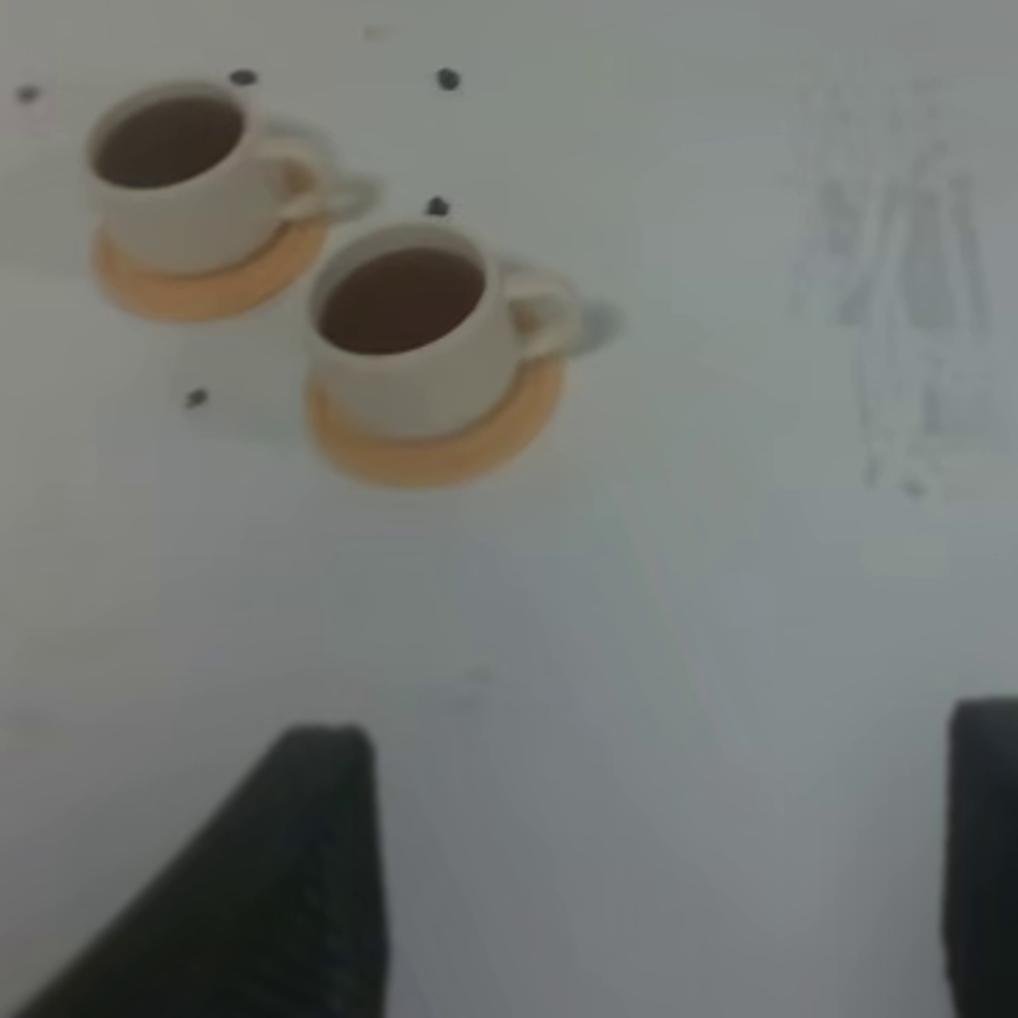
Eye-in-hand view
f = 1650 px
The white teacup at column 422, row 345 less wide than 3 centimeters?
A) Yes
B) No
B

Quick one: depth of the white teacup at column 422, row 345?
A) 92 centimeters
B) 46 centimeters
B

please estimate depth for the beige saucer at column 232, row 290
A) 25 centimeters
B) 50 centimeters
B

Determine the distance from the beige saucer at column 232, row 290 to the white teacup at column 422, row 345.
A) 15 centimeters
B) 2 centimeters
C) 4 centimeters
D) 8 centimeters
D

